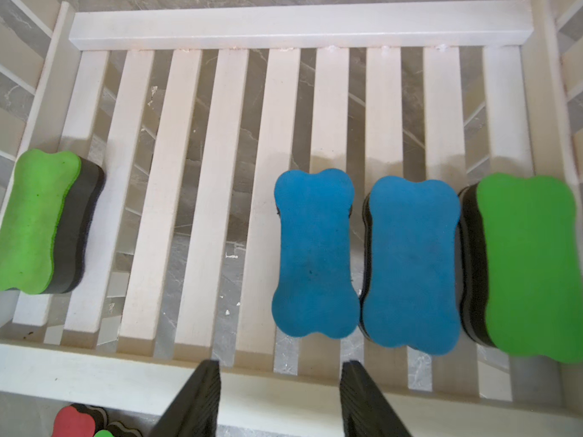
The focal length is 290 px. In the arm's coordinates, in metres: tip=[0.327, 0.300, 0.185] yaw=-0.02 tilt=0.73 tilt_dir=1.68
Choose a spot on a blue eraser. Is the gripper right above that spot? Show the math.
Blue eraser: pixel (315, 302)
Spot straight below the gripper: (287, 350)
Offset right in the image ~ 0.014 m
Offset up in the image ~ 0.021 m
Image right, in the arm's axes = (cos(yaw), sin(yaw)) = (cos(-0.02), sin(-0.02)) = (1.000, -0.020)
Image up, in the arm's axes = (-sin(yaw), cos(yaw)) = (0.020, 1.000)
Move = offset right * image right + offset up * image up = 0.014 * (1.000, -0.020) + 0.021 * (0.020, 1.000) = (0.014, 0.021) m
Target = tip + move = (0.327, 0.300) + (0.014, 0.021) = (0.341, 0.321) m
Length of the move = sqrt(0.014**2 + 0.021**2) = 0.025 m
Lined up (within 0.02 m)? 0.025 >= 0.02, so no
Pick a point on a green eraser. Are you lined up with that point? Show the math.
Green eraser: pixel (35, 258)
Spot straight below the gripper: (287, 350)
Offset right in the image ~ -0.124 m
Offset up in the image ~ 0.040 m
Image right, in the arm's axes = (cos(yaw), sin(yaw)) = (cos(-0.02), sin(-0.02)) = (1.000, -0.020)
Image up, in the arm's axes = (-sin(yaw), cos(yaw)) = (0.020, 1.000)
Move = offset right * image right + offset up * image up = -0.124 * (1.000, -0.020) + 0.040 * (0.020, 1.000) = (-0.123, 0.042) m
Target = tip + move = (0.327, 0.300) + (-0.123, 0.042) = (0.204, 0.342) m
Length of the move = sqrt((-0.123)**2 + 0.042**2) = 0.130 m
Lined up (within 0.02 m)? 0.130 >= 0.02, so no
